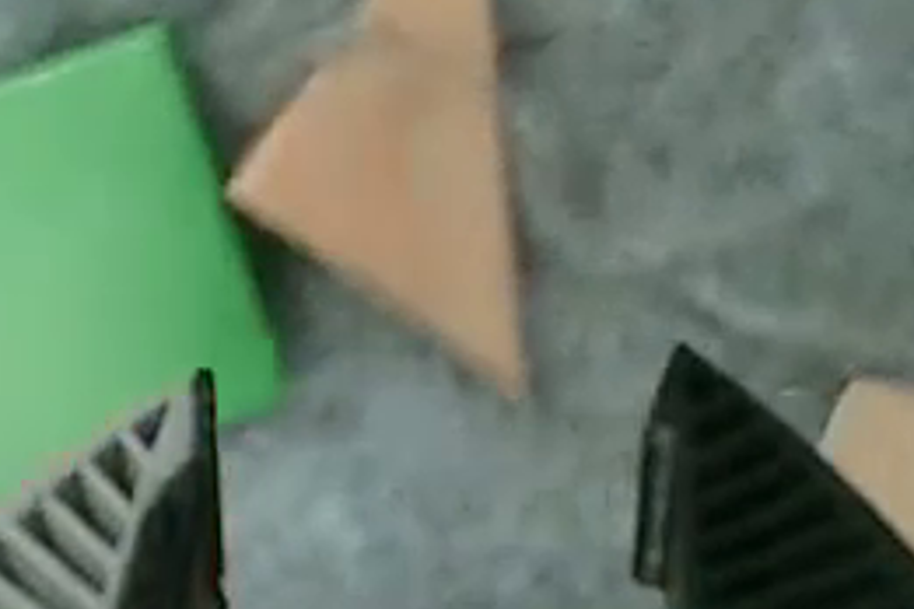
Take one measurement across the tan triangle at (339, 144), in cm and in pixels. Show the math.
Real span ≈ 2.5 cm
Edges: (242, 153), (500, 130)
Span in pixels = sqrt((500 - 242)^2 + (153 - 130)^2) = 259 px
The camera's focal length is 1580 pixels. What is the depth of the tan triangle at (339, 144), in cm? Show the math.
Depth = focal length * real span / span in pixels = 1580 * 2.5 / 259 = 15.3 cm
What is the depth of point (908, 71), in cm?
15.4
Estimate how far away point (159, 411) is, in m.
0.123
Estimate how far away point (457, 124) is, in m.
0.148
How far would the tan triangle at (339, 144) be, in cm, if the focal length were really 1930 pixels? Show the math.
Depth = focal length * real span / span in pixels = 1930 * 2.5 / 259 = 18.6 cm
